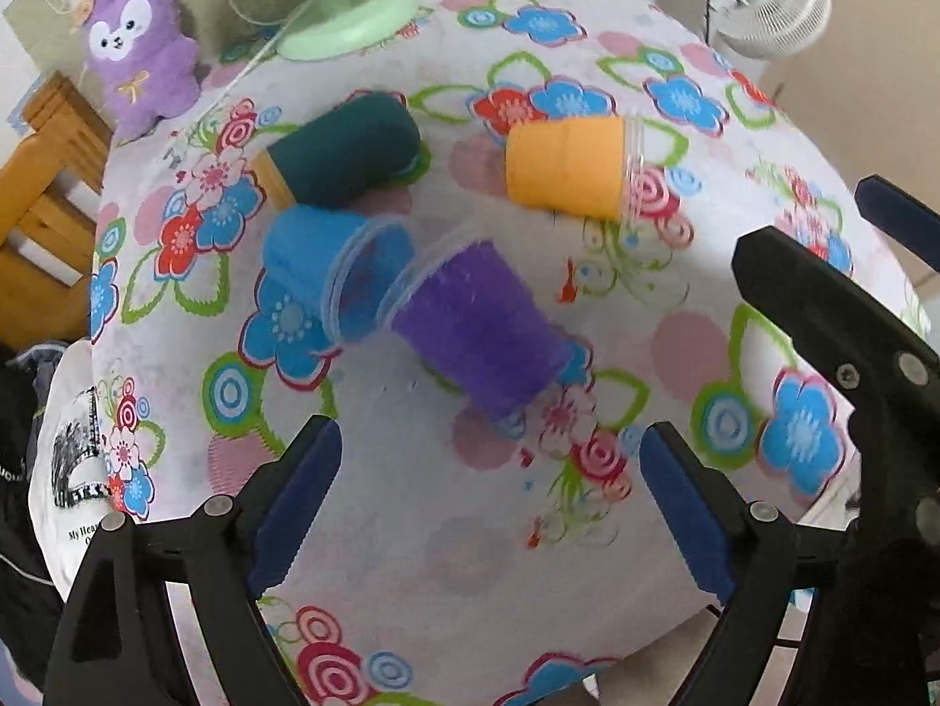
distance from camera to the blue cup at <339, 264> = 18.4 cm
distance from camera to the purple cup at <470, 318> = 18.4 cm
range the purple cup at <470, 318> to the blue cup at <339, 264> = 6.6 cm
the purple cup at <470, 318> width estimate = 7.7 cm
